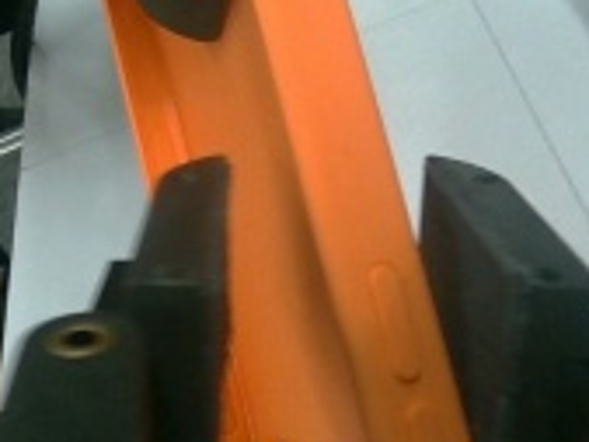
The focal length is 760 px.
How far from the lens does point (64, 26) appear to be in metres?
0.37

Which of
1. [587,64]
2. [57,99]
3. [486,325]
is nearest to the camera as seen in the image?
[486,325]

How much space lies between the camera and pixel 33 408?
60 millimetres

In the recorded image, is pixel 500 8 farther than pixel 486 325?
Yes

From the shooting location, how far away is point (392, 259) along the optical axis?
86 millimetres

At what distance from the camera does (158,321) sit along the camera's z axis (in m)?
0.07

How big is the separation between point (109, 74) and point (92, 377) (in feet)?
0.95

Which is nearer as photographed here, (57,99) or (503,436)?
(503,436)

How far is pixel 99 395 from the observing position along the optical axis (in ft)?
0.20

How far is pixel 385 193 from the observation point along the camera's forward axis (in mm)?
88

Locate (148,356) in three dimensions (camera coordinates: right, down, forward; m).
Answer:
(-0.014, 0.013, 0.071)

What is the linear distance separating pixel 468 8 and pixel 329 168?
21.7 centimetres

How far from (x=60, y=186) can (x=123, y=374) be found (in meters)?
0.26

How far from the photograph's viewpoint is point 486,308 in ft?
0.25

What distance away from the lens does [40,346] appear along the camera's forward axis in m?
0.07

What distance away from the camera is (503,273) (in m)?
0.07

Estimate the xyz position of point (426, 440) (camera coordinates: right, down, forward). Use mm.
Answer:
(14, 23, 81)

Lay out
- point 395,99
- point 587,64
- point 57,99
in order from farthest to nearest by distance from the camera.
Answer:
point 57,99
point 395,99
point 587,64

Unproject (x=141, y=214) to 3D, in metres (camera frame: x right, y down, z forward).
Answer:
(-0.058, -0.003, 0.285)

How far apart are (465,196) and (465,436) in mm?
26

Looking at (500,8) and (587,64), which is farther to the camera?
(500,8)

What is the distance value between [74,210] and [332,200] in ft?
0.75
